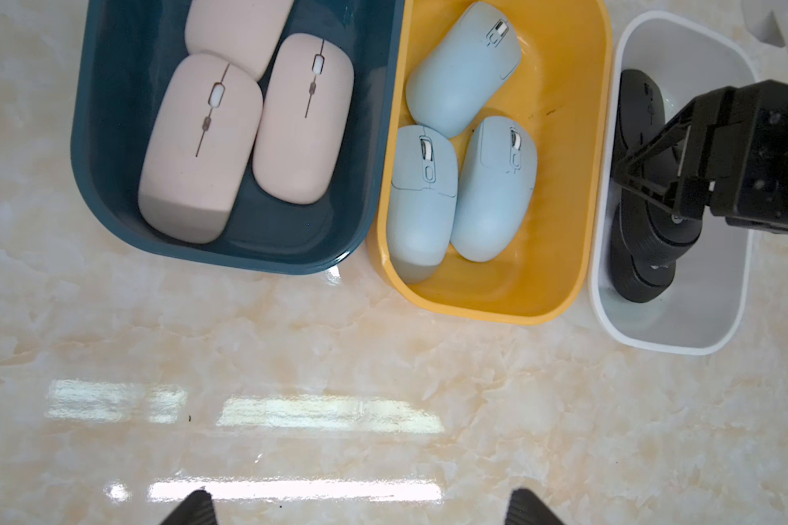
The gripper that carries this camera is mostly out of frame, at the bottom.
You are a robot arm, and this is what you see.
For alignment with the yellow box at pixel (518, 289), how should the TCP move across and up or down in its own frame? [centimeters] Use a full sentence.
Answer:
The alignment correction needed for the yellow box at pixel (518, 289) in the gripper's frame is 12.9 centimetres to the right and 5.8 centimetres down.
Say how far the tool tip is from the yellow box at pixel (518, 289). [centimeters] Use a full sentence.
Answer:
The gap between the jaw tips and the yellow box is about 27.2 centimetres.
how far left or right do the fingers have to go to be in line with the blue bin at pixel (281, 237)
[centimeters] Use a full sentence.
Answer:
The horizontal offset in the image from the tool tip to the blue bin is 6.1 centimetres to the left.
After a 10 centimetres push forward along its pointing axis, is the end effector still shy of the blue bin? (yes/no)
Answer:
Yes
